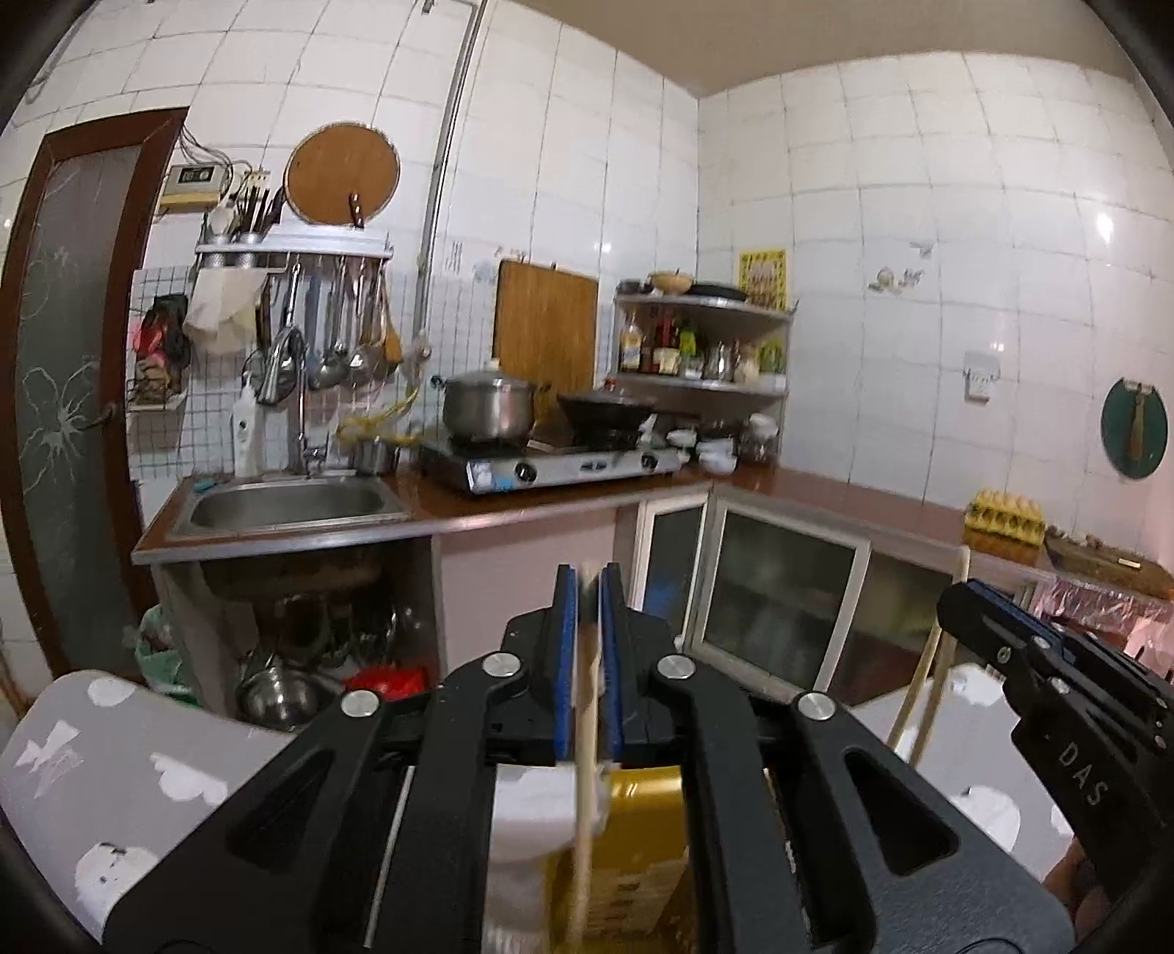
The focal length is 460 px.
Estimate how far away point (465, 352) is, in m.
1.43
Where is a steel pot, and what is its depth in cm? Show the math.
Pixel: (489, 404)
Edge pixels: (441, 417), (537, 392)
Apparent span = √((537 - 441)² + (417 - 392)²) = 99 px
True span ≈ 26.0 cm
Distance = focal length · true span / apparent span = 460 · 26.0 / 99 = 120.8 cm
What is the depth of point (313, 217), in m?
1.00
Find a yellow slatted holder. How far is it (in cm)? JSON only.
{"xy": [639, 852], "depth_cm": 12.9}
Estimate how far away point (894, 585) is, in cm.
100.4
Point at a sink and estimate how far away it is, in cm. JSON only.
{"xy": [290, 507], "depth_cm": 83.9}
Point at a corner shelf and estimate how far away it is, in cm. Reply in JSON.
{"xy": [705, 346], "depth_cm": 184.1}
